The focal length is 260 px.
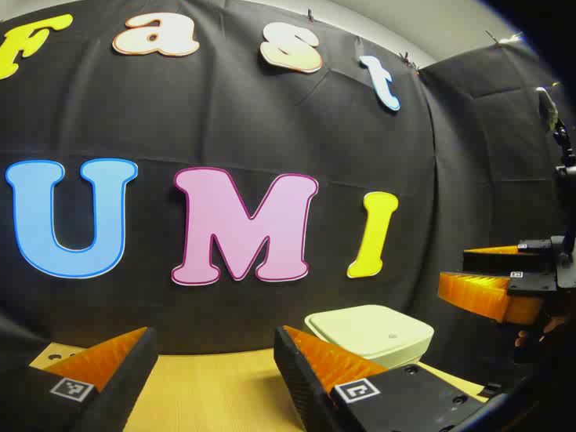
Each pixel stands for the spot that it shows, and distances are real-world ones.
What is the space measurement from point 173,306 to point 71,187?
0.407 metres

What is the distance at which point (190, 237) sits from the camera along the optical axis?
52.9cm

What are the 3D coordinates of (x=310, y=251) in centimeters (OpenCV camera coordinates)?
(6.4, 10.6, 67.3)

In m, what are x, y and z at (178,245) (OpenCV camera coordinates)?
(-0.243, 0.075, 0.519)

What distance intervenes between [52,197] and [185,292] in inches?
16.20

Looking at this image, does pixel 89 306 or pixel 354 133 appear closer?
pixel 89 306

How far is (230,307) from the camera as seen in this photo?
0.598 m

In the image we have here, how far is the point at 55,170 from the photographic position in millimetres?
359

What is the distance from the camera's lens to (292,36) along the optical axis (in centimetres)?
63.0

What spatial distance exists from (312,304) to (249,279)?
226mm

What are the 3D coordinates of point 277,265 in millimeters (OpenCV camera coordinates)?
(-24, 141, 627)

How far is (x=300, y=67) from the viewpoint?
64.0 cm

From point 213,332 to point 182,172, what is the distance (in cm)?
48.2

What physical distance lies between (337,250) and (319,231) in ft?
0.293

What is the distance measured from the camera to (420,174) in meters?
0.866

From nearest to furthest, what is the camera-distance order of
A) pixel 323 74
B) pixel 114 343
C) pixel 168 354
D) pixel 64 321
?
pixel 114 343 → pixel 64 321 → pixel 168 354 → pixel 323 74

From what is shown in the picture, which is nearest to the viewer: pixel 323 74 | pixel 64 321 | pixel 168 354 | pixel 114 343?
pixel 114 343

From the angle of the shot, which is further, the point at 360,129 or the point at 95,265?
the point at 360,129

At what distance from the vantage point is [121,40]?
39.5 centimetres

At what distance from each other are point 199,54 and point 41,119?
445 mm

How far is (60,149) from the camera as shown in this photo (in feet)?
1.195

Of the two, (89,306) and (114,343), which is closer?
(114,343)

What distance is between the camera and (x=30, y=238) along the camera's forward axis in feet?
1.106
